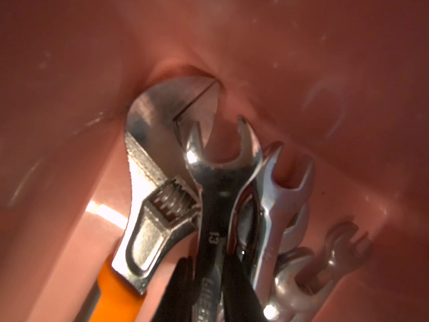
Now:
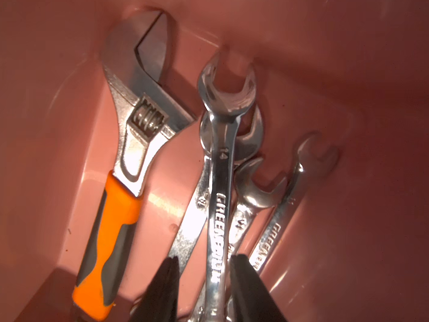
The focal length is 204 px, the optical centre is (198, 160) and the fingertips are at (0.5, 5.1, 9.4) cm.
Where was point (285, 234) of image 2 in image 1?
out of view
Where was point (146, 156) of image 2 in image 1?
[163, 246]
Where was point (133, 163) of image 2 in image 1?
[144, 253]
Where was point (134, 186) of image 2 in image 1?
[139, 282]
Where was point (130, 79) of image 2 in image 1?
[160, 153]
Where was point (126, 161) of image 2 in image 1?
[135, 251]
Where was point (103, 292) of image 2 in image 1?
out of view
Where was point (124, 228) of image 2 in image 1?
out of view
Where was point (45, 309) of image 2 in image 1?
out of view
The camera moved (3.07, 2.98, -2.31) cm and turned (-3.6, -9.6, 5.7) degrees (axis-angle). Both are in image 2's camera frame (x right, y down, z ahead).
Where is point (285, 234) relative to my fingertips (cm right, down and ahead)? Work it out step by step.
In image 1: out of view, so can't triangulate
Estimated depth ≈ 12.8 cm
Right of the camera ≈ 5.4 cm
Down from the camera ≈ 4.3 cm
From the fingertips = (right, down, depth) - fingertips = (5.4, 4.3, 12.8) - (0.5, 5.1, 9.4) = (4.9, -0.8, 3.4) cm
Between the fingers? no
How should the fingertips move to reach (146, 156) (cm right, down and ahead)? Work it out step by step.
In image 1: (163, 246)
Lens distortion: small
Without the rotation = (163, 246) rotated by (3.6, 9.6, -5.7) degrees = (206, 232)
Parallax in y = 232 - 156 = 76 px
Pixels from centre = 232 - 160 = 72 px
Depth = (focal length · move down - pixels from centre · move ahead) / parallax = (204 · 2.98 - 72 · (-2.31)) / 76 = (607.92 - (-166.32)) / 76 = 774.24 / 76 = 10.2 cm
Right of the camera = (x - centre x) · depth / focal length = (146 - 198) · 10.2 / 204 = -2.6 cm
Down from the camera = (y - centre y) · depth / focal length = (156 - 160) · 10.2 / 204 = -0.2 cm
From the fingertips = (right, down, depth) - fingertips = (-2.6, -0.2, 10.2) - (0.5, 5.1, 9.4) = (-3.1, -5.3, 0.8) cm
Between the fingers? no
